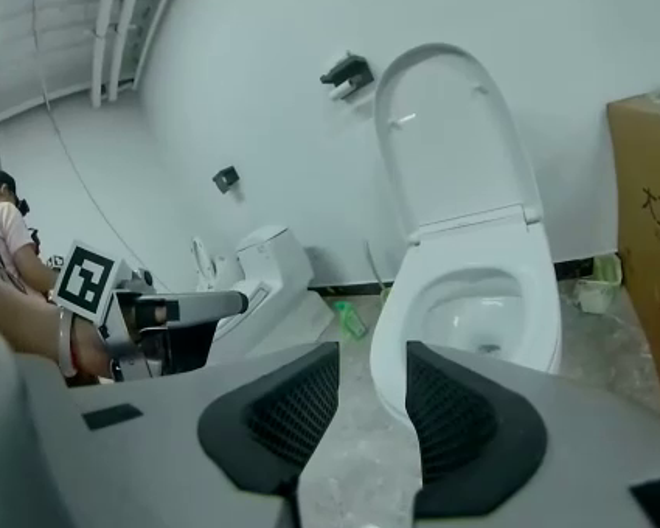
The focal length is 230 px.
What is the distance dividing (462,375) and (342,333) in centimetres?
122.0

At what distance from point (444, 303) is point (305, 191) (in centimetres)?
92.1

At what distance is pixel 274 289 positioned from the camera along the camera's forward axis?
45.37 inches

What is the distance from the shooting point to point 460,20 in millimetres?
426

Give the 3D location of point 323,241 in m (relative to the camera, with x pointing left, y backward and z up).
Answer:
(0.038, -1.369, 0.129)

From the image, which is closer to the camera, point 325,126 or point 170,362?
point 170,362

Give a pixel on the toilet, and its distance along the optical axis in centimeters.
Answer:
[471,300], 57.6 centimeters

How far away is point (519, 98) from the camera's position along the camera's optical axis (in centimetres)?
47.3

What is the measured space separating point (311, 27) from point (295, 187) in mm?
785

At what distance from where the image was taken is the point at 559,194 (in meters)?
0.56

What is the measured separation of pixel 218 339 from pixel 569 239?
4.733 ft

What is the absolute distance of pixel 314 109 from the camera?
3.016 ft

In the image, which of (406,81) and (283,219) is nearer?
(406,81)

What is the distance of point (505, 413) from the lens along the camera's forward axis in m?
0.05

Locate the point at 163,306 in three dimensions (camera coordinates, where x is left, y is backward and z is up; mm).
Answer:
(157, -207, -43)

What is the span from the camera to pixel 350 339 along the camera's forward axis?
3.850 ft

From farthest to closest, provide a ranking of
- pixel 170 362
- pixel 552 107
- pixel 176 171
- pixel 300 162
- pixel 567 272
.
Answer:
1. pixel 176 171
2. pixel 300 162
3. pixel 567 272
4. pixel 552 107
5. pixel 170 362

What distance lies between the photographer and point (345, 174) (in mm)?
1029
